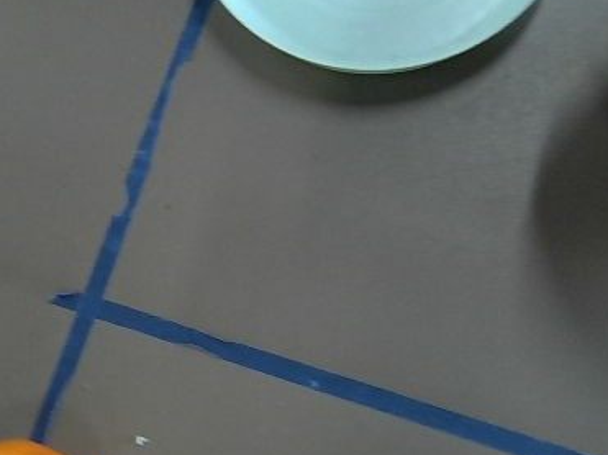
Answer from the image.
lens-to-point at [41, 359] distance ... 0.350 m.
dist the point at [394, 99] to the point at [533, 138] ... 0.068 m.
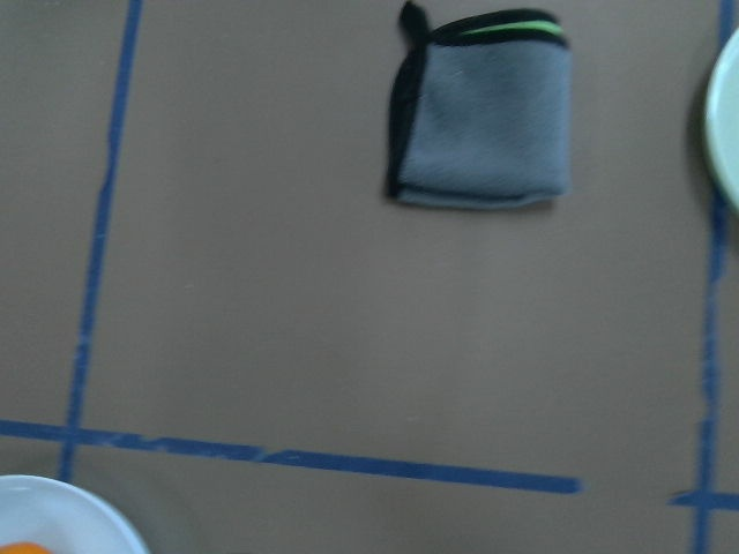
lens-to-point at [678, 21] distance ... 0.355 m.
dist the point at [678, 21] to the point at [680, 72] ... 0.036 m.
